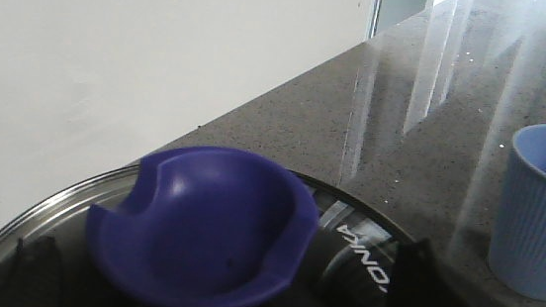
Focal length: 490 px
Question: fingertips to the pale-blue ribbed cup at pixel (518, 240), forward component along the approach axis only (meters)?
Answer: 0.188 meters

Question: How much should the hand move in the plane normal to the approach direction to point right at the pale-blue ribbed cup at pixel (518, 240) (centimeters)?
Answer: 19.9 centimeters to the right, 11.2 centimeters down

